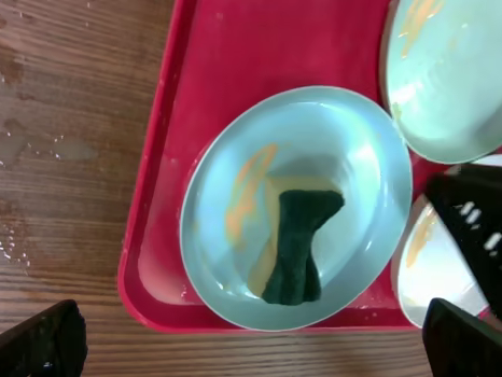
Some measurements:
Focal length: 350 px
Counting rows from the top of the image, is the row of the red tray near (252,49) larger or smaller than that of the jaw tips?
Smaller.
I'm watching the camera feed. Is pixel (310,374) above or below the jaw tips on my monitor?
Below.
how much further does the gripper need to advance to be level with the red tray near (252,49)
~16.2 centimeters.
